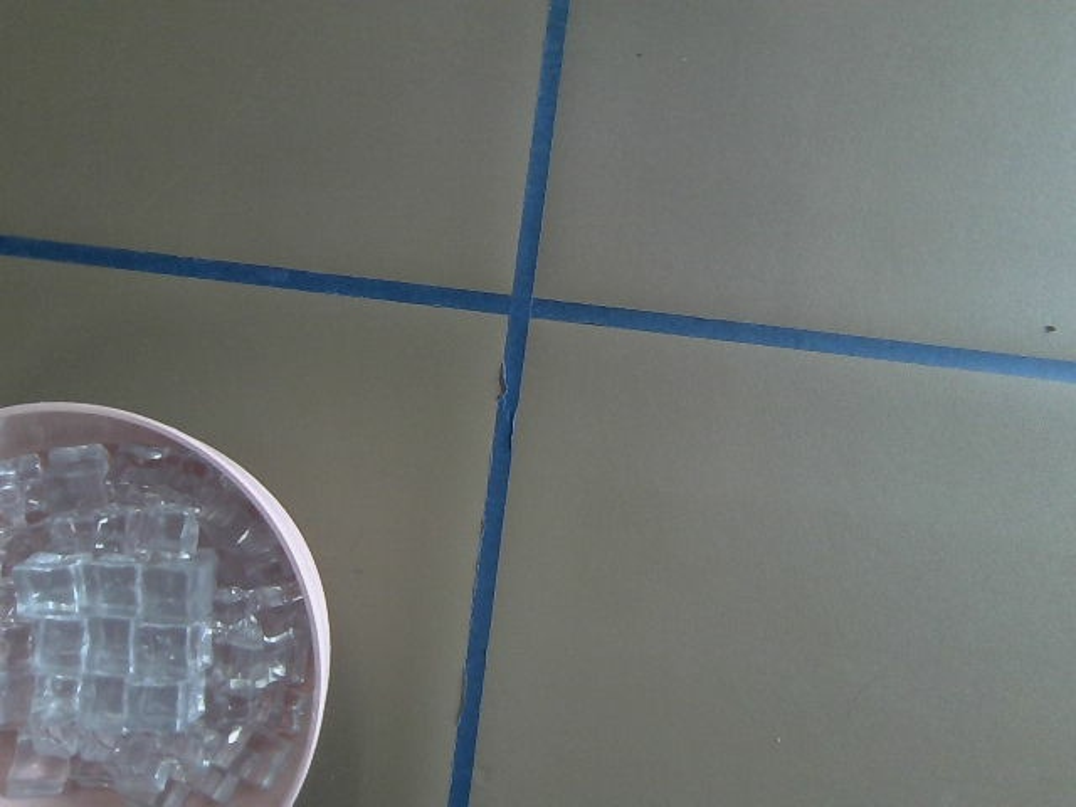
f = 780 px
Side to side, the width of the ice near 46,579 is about 3 cm.
